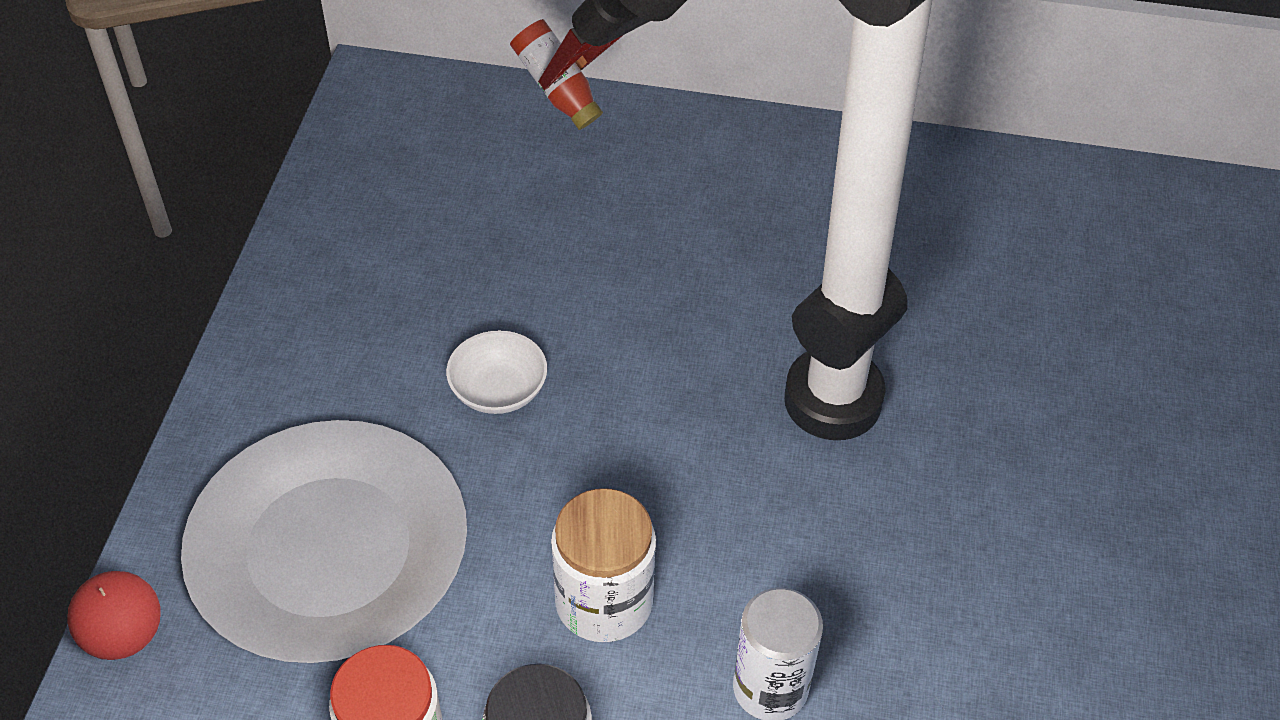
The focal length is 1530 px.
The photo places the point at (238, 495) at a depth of 1.44 meters.
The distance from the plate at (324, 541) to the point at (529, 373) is 0.27 meters.
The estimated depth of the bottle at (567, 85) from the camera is 1.50 meters.
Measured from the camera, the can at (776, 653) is 1.22 meters away.
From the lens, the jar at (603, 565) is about 1.27 meters away.
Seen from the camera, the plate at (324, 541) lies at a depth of 1.42 meters.
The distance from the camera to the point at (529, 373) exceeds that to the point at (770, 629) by 0.30 meters.
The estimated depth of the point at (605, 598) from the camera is 1.29 meters.
